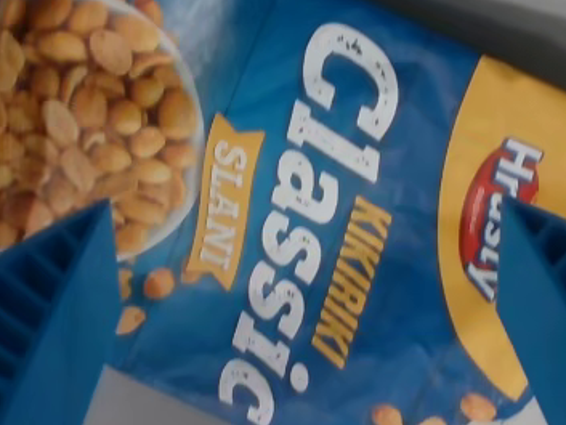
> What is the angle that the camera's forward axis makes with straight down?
23°
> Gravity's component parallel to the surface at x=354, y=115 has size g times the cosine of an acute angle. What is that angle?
82°
